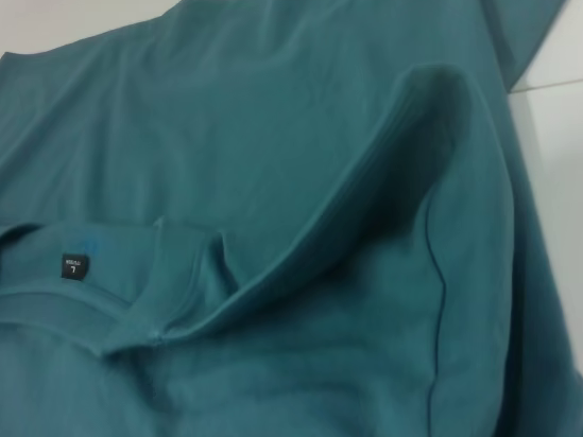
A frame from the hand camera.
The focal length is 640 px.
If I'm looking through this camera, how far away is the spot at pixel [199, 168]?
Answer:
About 397 mm
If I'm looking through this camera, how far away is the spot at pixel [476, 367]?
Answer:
About 230 mm
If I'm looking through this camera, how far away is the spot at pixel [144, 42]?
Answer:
About 538 mm
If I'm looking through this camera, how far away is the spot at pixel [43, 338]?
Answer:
About 347 mm
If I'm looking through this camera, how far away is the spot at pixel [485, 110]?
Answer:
About 266 mm
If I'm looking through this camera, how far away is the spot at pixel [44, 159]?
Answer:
About 487 mm
